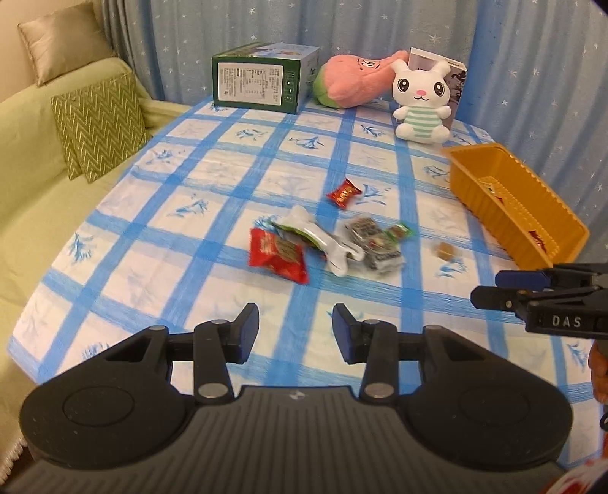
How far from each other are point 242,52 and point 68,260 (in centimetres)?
55.4

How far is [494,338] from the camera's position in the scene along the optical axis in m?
0.26

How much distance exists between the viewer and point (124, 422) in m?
0.04

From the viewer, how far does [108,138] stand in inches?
36.39

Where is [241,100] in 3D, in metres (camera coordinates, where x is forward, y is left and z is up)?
(0.581, 0.127, 0.317)

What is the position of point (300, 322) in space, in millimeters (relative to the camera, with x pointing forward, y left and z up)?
(270, -4, -80)

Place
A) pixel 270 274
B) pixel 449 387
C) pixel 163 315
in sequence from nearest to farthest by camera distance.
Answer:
pixel 449 387
pixel 163 315
pixel 270 274

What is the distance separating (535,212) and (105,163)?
1.39 metres

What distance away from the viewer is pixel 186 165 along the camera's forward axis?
0.43m

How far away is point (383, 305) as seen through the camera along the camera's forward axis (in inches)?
11.30

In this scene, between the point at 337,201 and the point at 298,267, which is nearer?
the point at 298,267

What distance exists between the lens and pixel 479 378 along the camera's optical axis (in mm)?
56

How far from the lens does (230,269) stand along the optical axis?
30.6 cm

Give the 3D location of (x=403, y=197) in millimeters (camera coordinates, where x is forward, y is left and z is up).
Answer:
(414, -165, 68)

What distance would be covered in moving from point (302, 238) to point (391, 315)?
13.7cm

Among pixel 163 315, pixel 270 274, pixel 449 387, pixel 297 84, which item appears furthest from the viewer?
pixel 297 84

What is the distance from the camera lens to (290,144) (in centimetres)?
48.5

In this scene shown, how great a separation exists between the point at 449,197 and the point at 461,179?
4.4cm

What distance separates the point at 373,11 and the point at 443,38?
23.8cm

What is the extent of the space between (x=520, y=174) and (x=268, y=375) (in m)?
0.56

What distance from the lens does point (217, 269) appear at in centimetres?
30.5

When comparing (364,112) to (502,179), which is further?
(364,112)
